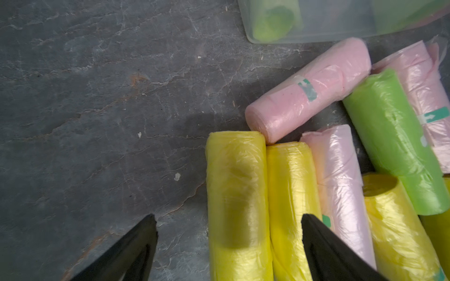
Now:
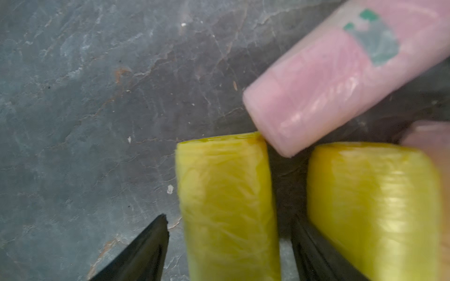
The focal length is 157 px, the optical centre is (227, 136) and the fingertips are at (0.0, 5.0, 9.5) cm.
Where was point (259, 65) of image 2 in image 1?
[249, 93]
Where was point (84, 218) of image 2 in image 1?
[64, 216]
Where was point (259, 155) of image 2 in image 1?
[263, 141]
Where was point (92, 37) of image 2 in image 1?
[109, 43]
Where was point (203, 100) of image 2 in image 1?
[211, 110]
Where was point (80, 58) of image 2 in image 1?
[91, 58]
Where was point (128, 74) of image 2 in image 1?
[145, 81]
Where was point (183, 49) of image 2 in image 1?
[198, 73]
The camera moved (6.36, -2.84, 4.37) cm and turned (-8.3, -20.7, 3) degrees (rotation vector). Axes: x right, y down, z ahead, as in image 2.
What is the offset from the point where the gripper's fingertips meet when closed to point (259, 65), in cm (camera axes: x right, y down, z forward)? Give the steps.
Same point in image 1: (249, 93)
Lens distortion: small
With the camera's turn undone = (249, 93) rotated by (8.3, 20.7, -3) degrees = (313, 57)
Disparity in x = 313 - 259 = 54 px
Pixels from centre = 313 - 227 = 86 px
Depth = (focal length * move right - pixels from centre * move ahead) / disparity = (157 * 6.36 - 86 * 4.37) / 54 = (998.52 - 375.82) / 54 = 622.7 / 54 = 11.5 cm
Right of the camera ≈ 2.4 cm
Down from the camera ≈ -4.9 cm
From the fingertips = (right, down, depth) - fingertips = (2.4, -4.9, 11.5) - (0.0, 5.0, 9.5) = (2.4, -9.9, 2.0) cm
Between the fingers? no
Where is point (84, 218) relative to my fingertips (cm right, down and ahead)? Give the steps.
Same point in image 1: (64, 216)
Lens distortion: small
With the camera's turn undone = (64, 216) rotated by (8.3, 20.7, -3) degrees = (160, 180)
Disparity in x = 160 - 84 = 76 px
Pixels from centre = 160 - 227 = -67 px
Depth = (focal length * move right - pixels from centre * move ahead) / disparity = (157 * 6.36 - (-67) * 4.37) / 76 = (998.52 - (-292.79)) / 76 = 1291.31 / 76 = 17.0 cm
Right of the camera ≈ -15.5 cm
Down from the camera ≈ 8.4 cm
From the fingertips = (right, down, depth) - fingertips = (-15.5, 8.4, 17.0) - (0.0, 5.0, 9.5) = (-15.5, 3.4, 7.5) cm
Between the fingers? no
